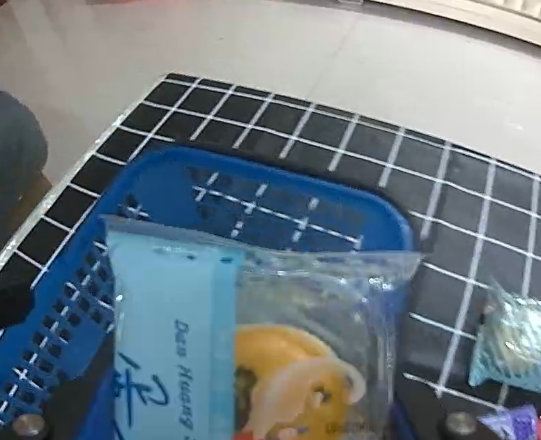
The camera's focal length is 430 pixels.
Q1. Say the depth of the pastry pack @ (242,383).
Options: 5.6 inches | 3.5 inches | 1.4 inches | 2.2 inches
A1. 3.5 inches

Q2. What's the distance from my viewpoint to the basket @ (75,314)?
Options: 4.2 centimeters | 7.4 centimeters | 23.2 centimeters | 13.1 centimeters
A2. 23.2 centimeters

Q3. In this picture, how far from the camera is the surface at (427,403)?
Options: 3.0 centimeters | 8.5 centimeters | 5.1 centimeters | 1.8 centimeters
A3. 8.5 centimeters

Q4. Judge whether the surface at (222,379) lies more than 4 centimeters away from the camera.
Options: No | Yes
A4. Yes

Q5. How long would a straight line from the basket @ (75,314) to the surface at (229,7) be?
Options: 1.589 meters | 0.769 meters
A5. 1.589 meters

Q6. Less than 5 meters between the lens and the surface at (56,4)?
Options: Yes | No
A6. Yes

